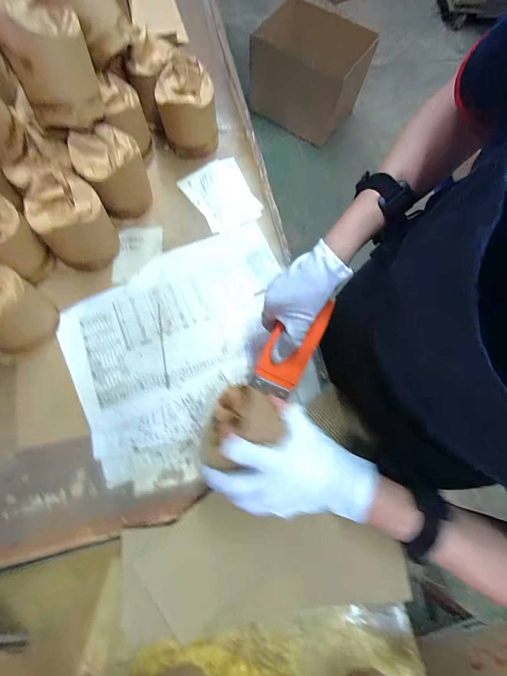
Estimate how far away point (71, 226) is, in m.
0.42
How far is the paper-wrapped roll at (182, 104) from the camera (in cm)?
55.4
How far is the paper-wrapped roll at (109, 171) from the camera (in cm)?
50.5
